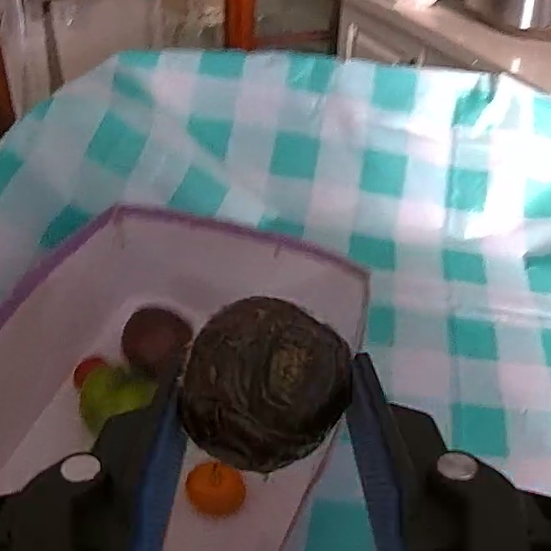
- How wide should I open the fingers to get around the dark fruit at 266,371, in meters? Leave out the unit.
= 0.036
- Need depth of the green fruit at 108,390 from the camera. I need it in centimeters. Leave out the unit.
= 37.1
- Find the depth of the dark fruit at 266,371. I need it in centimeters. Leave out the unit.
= 10.6
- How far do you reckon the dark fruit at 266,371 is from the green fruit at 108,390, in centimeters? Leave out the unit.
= 30.5
